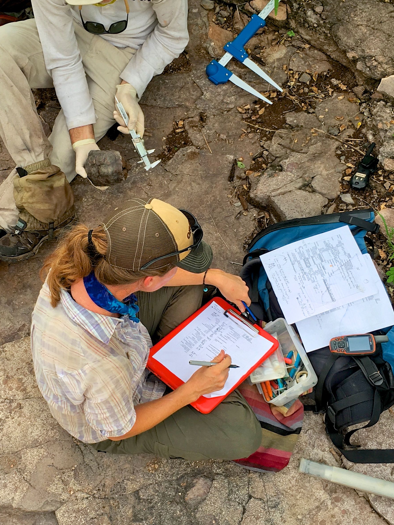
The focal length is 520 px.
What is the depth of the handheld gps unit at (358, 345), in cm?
250.4
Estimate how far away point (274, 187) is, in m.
3.166
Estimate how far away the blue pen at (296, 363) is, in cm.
256.2
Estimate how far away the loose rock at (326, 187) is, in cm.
313.3
